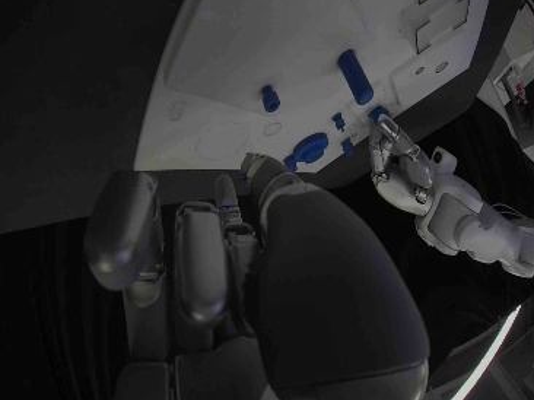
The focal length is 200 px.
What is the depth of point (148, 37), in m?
0.096
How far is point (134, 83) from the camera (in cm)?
11.8
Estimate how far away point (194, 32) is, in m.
0.091
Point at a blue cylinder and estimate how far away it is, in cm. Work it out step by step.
Location: (353, 73)
Endpoints: (343, 52), (368, 102)
Size in the image = sqrt((368 - 343)^2 + (102 - 52)^2) = 56 px
Real size: about 4.3 cm
Distance = focal length * real size / size in the image = 200 * 4.3 / 56 = 15.4 cm
